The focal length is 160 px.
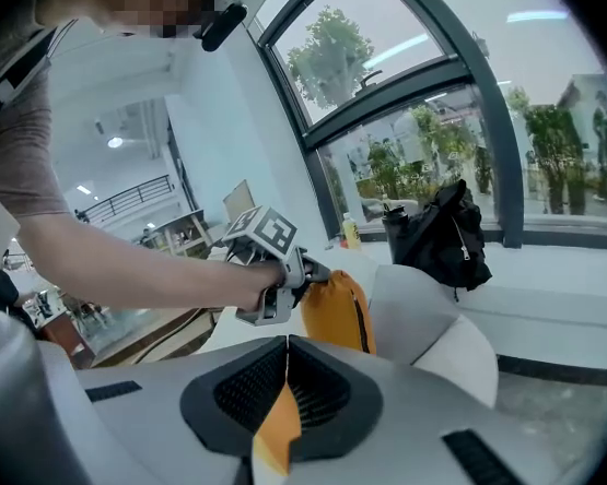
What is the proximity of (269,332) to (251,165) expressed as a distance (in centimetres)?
92.1

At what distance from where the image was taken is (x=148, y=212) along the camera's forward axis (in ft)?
14.78

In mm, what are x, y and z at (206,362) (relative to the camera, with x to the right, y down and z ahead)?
(-46, 57, 60)

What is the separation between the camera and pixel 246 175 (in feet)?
3.37

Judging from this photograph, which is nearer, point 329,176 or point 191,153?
point 329,176

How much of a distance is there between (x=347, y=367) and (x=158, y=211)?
718.8 centimetres

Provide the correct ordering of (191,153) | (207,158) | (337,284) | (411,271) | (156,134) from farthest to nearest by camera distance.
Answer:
(156,134)
(191,153)
(207,158)
(411,271)
(337,284)

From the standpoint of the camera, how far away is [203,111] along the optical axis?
1.11 m

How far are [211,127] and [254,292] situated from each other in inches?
61.09

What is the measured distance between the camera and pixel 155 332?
0.97 metres

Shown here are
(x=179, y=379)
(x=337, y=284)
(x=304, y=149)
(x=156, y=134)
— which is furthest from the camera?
(x=156, y=134)

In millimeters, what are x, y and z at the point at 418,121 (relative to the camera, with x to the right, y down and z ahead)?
(514, -536, 572)

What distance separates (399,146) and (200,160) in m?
1.95

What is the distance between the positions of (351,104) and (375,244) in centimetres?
71.2

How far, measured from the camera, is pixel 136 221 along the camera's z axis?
13.767 ft

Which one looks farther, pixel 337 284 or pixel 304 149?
pixel 304 149

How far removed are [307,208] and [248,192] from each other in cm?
45.1

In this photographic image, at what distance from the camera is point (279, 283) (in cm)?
22.0

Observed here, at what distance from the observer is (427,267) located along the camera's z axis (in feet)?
1.29

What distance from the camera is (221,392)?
0.153ft

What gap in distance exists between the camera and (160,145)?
4.26m

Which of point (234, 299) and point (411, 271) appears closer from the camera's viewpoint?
point (234, 299)

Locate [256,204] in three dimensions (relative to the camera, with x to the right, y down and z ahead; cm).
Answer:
(-31.9, -26.2, 108.9)
